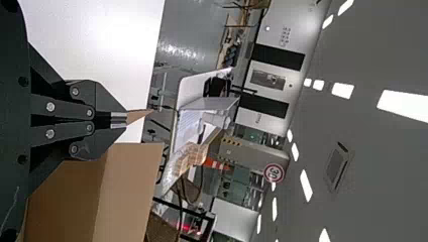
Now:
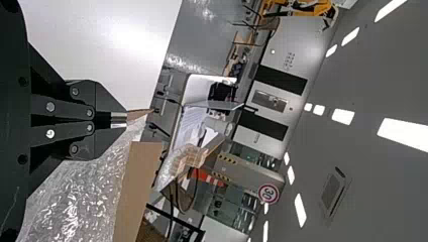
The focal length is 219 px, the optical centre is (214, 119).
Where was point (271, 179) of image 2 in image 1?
[276, 158]
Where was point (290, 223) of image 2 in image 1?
[297, 198]
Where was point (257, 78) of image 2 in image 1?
[254, 57]
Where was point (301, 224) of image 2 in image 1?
[307, 199]
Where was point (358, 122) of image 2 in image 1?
[358, 95]
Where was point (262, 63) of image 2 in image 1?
[258, 41]
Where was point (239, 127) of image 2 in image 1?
[240, 109]
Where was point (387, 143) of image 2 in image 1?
[387, 116]
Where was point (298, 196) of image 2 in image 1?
[303, 172]
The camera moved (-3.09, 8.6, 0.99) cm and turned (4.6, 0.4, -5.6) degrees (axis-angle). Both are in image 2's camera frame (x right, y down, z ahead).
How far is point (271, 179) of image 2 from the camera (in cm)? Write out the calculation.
In image 1: (276, 158)
Lens distortion: small
With the camera's turn undone = (276, 158) rotated by (-4.6, -0.4, 5.6) degrees = (270, 182)
Disparity in y = 182 - 179 = 3 px, too small to triangulate
Estimated depth ~ 755.7 cm
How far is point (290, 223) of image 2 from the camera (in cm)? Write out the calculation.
In image 1: (297, 198)
Lens distortion: small
With the camera's turn undone = (297, 198) rotated by (-4.6, -0.4, 5.6) degrees = (289, 226)
Disparity in y = 226 - 223 = 3 px, too small to triangulate
Estimated depth ~ 555.0 cm
